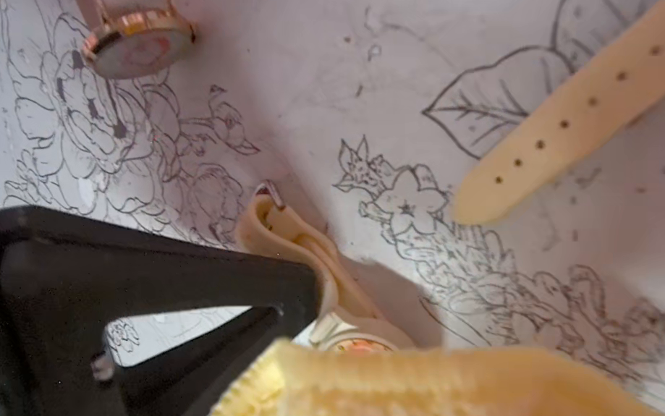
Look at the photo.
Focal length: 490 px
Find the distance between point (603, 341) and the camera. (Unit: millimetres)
About 116 mm.
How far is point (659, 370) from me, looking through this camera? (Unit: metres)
About 0.109 m.
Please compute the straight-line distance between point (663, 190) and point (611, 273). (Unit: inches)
About 0.9 in.
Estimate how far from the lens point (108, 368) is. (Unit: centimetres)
About 11.8 cm.
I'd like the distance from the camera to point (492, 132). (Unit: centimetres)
About 12.3 cm.
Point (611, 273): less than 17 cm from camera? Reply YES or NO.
YES.
